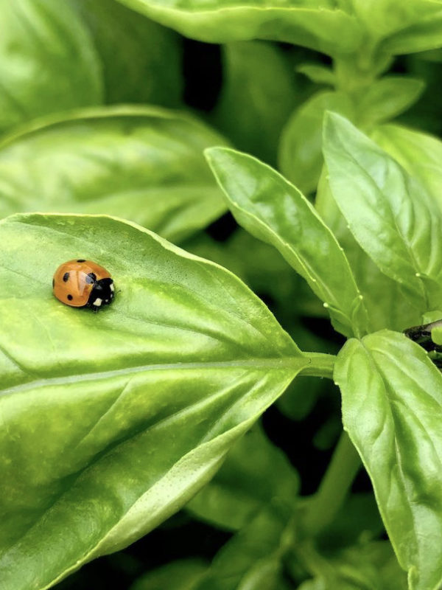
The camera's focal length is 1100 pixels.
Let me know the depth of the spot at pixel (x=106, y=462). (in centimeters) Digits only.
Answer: 10.7
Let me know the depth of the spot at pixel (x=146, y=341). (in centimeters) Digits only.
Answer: 10.7
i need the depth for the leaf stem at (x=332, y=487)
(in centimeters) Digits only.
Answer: 13.0
